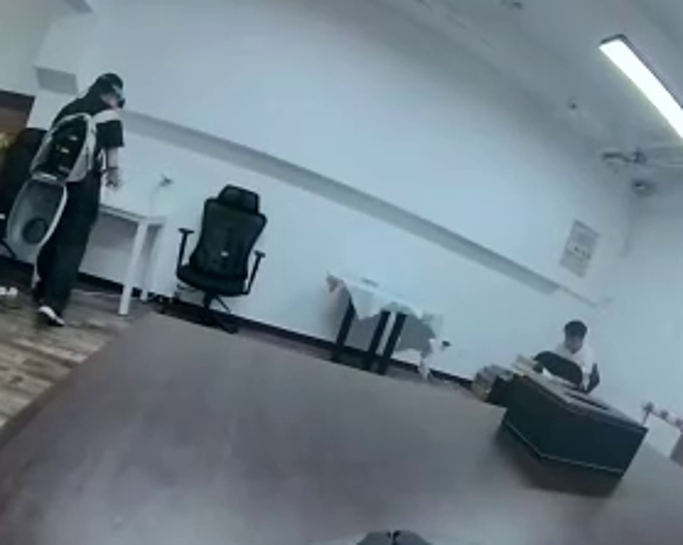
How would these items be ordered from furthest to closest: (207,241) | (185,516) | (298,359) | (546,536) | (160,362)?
(207,241), (298,359), (160,362), (546,536), (185,516)

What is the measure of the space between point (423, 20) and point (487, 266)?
2.451 m

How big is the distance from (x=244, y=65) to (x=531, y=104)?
2761 mm

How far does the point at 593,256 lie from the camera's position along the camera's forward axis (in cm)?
386.7

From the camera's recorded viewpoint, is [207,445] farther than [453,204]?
No

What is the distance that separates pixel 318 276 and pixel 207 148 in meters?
1.460

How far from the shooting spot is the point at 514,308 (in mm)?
3816

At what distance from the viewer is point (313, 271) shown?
3408 mm

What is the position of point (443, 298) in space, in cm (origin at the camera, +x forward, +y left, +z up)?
(366.5, -103.0, -24.7)

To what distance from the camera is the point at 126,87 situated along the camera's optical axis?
113.99 inches

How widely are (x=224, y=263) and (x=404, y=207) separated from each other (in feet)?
5.440

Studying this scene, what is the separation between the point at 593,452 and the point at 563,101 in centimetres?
393.7

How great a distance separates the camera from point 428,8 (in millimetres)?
2885

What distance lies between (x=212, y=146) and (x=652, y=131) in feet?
13.875

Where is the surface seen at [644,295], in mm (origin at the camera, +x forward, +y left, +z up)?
(3408, -3404, -135)

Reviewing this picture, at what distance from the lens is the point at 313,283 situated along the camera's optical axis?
342.0 centimetres

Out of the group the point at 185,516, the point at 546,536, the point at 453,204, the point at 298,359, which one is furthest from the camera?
the point at 453,204

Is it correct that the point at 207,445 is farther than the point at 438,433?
No

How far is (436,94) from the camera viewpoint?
10.923 ft

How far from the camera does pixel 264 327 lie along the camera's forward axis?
338.4 centimetres

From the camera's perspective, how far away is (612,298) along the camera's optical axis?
12.502 feet

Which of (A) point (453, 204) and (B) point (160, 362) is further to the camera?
(A) point (453, 204)

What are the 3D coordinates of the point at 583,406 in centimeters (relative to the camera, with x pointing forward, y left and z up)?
(44.3, -34.9, -18.5)
